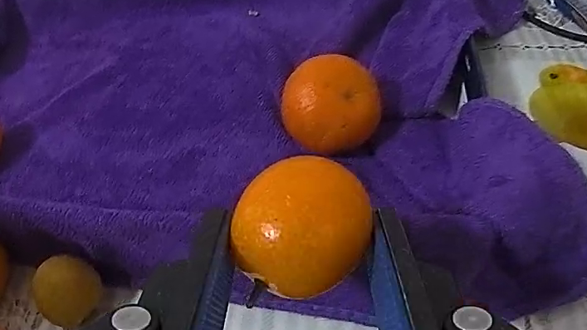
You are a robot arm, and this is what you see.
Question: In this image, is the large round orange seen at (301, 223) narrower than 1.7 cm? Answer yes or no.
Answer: No

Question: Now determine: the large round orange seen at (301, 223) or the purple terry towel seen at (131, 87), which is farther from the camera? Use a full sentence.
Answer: Of the pair the large round orange seen at (301, 223) and the purple terry towel seen at (131, 87), the one farther out is the purple terry towel.

